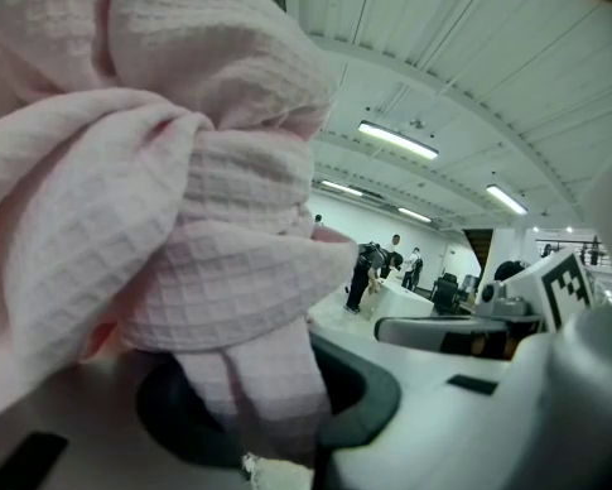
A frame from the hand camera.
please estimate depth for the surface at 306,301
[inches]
approx. 2.9 in
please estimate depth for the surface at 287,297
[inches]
approx. 2.7 in
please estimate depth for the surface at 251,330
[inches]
approx. 2.5 in
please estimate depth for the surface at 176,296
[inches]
approx. 2.2 in
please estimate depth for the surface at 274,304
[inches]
approx. 2.6 in
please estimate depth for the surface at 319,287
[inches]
approx. 3.1 in
